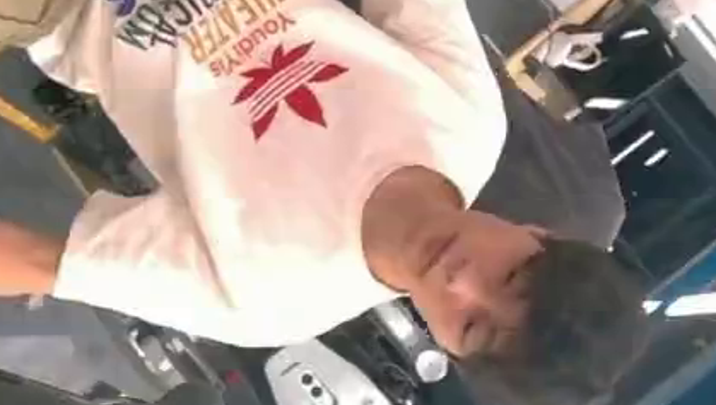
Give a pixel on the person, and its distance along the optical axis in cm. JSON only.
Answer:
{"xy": [277, 99], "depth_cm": 77.3}

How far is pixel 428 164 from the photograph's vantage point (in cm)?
74.1

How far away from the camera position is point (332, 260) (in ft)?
2.425

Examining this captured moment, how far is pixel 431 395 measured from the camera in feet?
6.912

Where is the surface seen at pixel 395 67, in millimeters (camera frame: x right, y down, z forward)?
(37, -137, 777)

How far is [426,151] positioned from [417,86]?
7.1 cm

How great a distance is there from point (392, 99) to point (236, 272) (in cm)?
23.4

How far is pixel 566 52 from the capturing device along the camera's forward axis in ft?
8.718

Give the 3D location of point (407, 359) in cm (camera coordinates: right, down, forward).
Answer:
(13.4, 43.9, 204.2)

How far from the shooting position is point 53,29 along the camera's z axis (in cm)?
87.2

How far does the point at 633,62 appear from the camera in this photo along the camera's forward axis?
295.1cm

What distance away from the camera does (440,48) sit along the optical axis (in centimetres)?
80.8

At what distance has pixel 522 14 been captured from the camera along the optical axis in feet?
8.591
